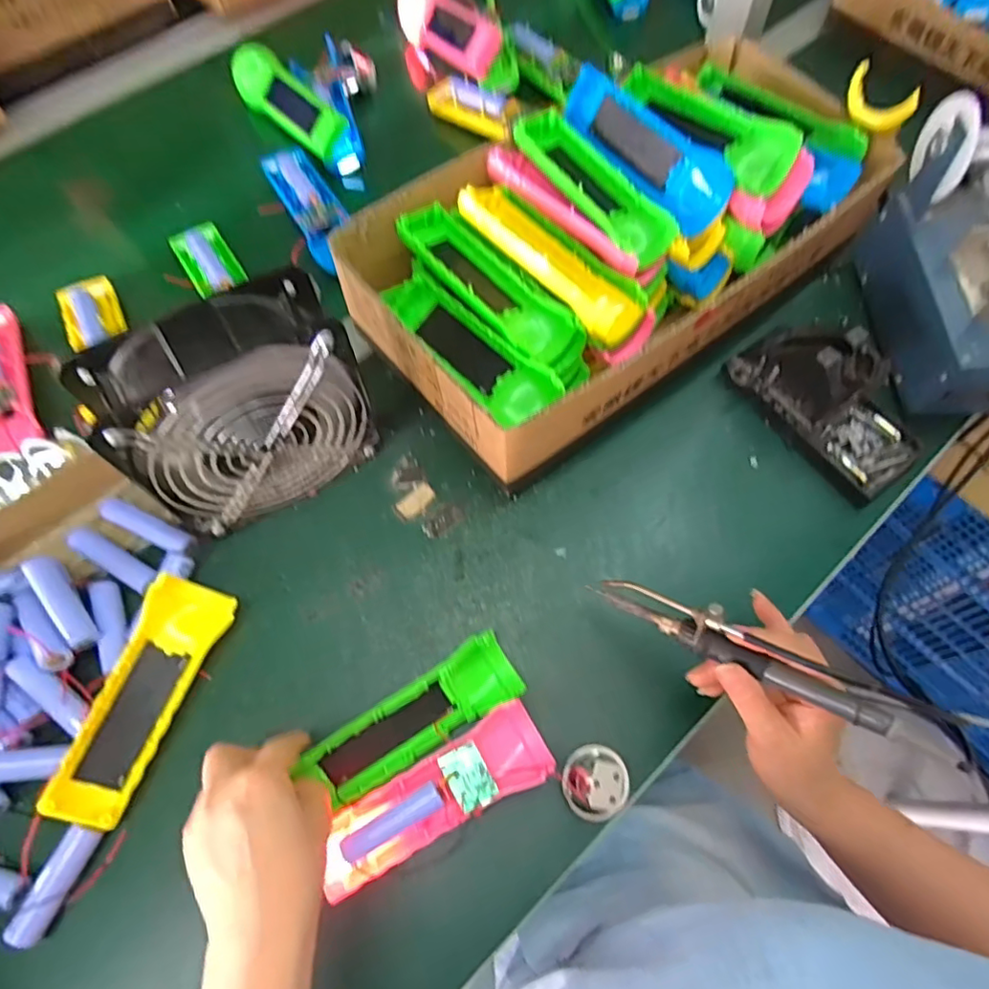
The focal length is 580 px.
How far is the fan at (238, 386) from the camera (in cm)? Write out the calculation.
Edge pixels: (91, 447), (347, 334)
True size ≈ 18.5 cm
Apparent size = √((347 − 91)² + (447 − 334)²) = 280 px
Distance = focal length × true size ÷ apparent size = 580 × 18.5 ÷ 280 = 38.3 cm
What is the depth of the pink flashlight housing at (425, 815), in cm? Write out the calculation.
Edge pixels: (325, 872), (545, 742)
True size ≈ 16.0 cm
Apparent size = √((545 − 325)² + (872 − 742)²) = 256 px
Distance = focal length × true size ÷ apparent size = 580 × 16.0 ÷ 256 = 36.2 cm
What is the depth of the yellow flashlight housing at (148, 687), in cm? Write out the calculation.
Edge pixels: (202, 584), (76, 826)
True size ≈ 17.9 cm
Apparent size = √((202 − 76)² + (826 − 584)²) = 273 px
Distance = focal length × true size ÷ apparent size = 580 × 17.9 ÷ 273 = 38.0 cm
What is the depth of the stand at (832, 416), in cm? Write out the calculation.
Edge pixels: (771, 332), (909, 469)
True size ≈ 15.2 cm
Apparent size = √((909 − 771)² + (469 − 332)²) = 194 px
Distance = focal length × true size ÷ apparent size = 580 × 15.2 ÷ 194 = 45.4 cm
